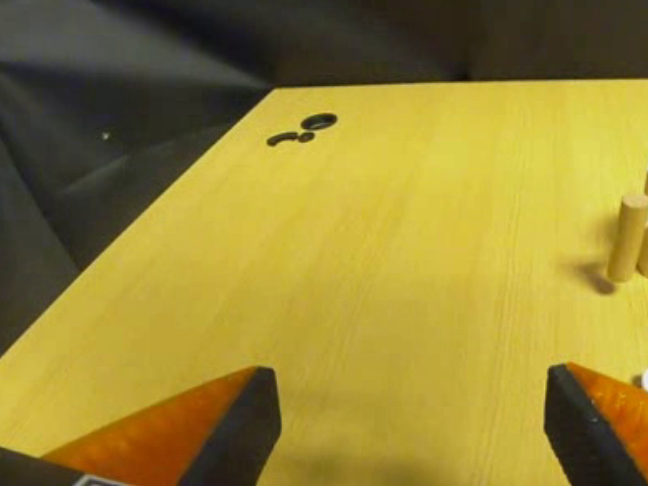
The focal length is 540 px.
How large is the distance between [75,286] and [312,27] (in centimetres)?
50.6

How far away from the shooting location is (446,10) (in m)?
0.626

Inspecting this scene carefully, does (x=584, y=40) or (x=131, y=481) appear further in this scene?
(x=584, y=40)

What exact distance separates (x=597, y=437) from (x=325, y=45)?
0.722 m

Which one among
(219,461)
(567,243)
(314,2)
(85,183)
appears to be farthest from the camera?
(85,183)

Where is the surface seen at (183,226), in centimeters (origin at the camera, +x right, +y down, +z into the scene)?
(-15.2, -1.6, 56.1)

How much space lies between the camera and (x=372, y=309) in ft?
1.368

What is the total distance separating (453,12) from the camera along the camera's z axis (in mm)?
626

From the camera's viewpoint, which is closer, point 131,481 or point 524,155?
point 131,481

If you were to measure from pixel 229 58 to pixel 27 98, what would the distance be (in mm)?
337

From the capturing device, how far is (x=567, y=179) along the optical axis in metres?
0.493

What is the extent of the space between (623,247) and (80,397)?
1.433 ft

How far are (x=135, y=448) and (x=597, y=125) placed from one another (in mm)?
622

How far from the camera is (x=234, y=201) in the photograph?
0.585 meters

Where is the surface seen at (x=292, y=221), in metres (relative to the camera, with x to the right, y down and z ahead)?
(-0.032, -0.024, 0.534)

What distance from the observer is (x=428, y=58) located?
69.3 cm

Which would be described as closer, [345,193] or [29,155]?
[345,193]

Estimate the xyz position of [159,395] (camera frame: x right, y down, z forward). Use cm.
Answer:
(-12.7, 13.5, 38.0)

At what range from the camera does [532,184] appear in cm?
50.1

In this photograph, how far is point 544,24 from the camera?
0.600 meters

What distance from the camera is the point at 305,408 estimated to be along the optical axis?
352 mm

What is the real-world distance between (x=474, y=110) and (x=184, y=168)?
491 millimetres

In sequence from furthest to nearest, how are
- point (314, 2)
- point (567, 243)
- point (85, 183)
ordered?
point (85, 183) > point (314, 2) > point (567, 243)
